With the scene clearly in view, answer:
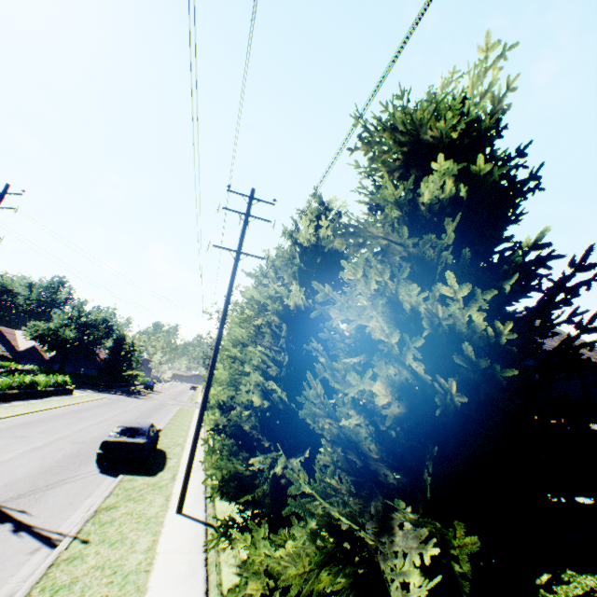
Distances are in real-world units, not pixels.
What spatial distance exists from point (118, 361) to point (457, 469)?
204 ft

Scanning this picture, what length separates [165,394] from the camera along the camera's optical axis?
59562 mm

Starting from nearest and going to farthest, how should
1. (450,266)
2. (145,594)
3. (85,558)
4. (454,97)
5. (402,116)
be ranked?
(450,266) < (402,116) < (454,97) < (145,594) < (85,558)

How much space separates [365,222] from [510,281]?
1864mm

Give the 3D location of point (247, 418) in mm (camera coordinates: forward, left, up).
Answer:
(8305, 1414, -3335)

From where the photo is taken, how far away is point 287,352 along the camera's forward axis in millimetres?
8367

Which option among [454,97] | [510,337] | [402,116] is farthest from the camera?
[454,97]

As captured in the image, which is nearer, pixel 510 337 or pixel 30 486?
pixel 510 337

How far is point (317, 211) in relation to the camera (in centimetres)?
983

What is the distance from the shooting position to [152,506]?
30.7ft

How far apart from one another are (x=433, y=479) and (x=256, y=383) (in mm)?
5711

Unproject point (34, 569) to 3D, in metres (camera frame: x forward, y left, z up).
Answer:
(6.02, 5.32, -5.47)

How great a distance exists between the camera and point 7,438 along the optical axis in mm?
14289

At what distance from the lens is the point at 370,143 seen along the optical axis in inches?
179

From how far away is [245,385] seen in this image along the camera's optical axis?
8.86m

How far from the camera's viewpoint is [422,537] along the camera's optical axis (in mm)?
2303

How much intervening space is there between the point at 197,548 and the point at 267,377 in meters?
4.44

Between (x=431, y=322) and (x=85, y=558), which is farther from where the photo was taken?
(x=85, y=558)

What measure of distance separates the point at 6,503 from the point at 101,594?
545cm

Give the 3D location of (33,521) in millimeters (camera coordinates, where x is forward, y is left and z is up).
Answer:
(7680, 6828, -5748)

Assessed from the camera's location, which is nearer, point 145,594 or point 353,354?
point 353,354

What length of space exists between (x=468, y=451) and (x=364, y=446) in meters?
1.09

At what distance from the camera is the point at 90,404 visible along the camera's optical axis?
97.7 ft
